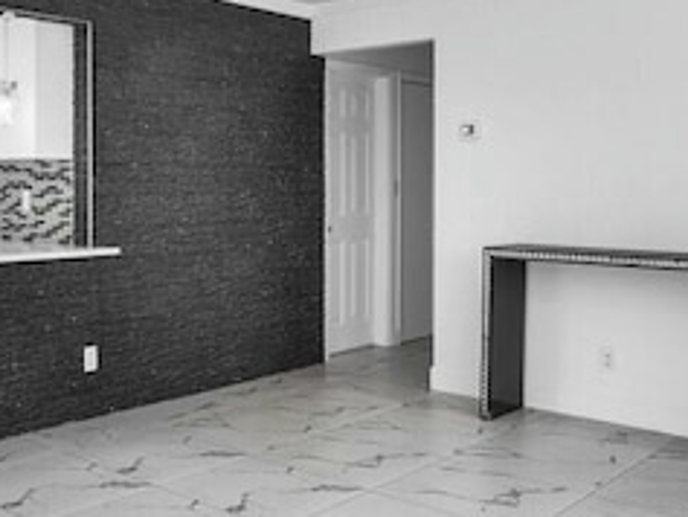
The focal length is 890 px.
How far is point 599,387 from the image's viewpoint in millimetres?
5368

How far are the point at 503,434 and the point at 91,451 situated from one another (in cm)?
213

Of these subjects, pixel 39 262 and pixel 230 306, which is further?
pixel 230 306

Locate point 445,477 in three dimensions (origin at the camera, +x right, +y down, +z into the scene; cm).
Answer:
(40, 95, 420)

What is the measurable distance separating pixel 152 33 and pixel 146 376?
1.98 meters

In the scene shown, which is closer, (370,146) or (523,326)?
(523,326)

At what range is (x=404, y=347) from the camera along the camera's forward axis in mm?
7248

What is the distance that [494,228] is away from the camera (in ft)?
18.3

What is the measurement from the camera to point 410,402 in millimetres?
5490

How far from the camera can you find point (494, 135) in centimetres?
553

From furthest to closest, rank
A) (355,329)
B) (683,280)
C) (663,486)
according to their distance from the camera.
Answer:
1. (355,329)
2. (683,280)
3. (663,486)

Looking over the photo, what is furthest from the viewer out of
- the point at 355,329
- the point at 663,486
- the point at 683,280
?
the point at 355,329

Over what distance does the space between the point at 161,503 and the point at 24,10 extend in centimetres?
247

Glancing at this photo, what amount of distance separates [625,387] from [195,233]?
2.45 meters

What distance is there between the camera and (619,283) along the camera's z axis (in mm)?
5266

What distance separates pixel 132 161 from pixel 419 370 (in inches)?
102

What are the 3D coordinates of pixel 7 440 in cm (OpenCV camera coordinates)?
(-166, 91, 422)

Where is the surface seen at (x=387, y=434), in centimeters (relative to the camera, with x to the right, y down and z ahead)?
(18, 89, 481)

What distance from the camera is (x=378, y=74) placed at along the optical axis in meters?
7.01

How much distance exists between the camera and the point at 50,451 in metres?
4.10

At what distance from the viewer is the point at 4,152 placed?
476cm

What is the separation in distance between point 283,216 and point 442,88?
4.25 feet

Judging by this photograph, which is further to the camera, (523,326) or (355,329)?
(355,329)
